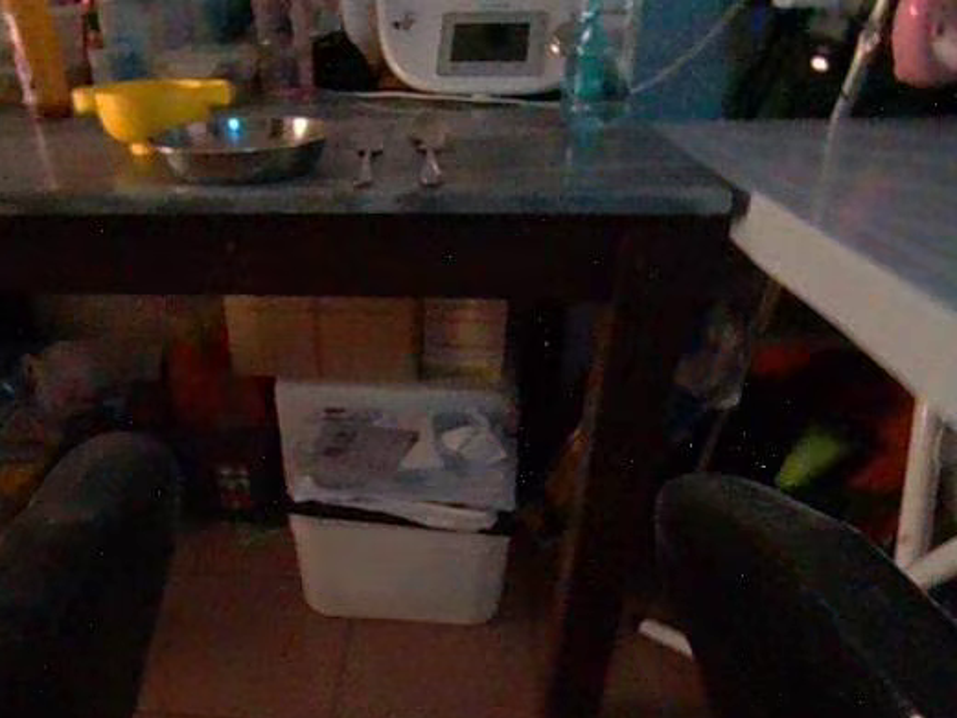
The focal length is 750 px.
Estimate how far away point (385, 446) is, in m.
1.04
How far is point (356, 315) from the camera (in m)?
1.10
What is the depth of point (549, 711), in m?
0.90
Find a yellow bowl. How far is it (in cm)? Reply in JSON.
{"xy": [137, 109], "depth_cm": 64.8}
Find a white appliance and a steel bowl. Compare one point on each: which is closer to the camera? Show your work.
White appliance: pixel (461, 46), depth ≈ 85.6 cm
Steel bowl: pixel (271, 151), depth ≈ 56.3 cm
Compare the depths: 56.3 < 85.6
Answer: steel bowl
